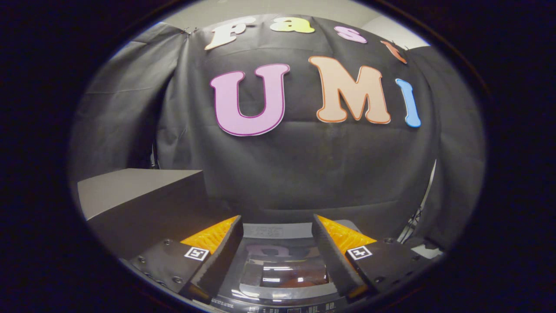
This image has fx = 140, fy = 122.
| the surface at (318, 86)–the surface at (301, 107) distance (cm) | 11.0 |
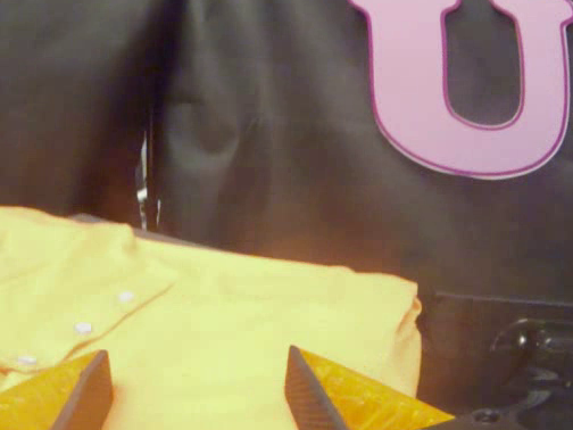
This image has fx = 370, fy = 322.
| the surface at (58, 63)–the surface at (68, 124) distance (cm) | 10.5 |
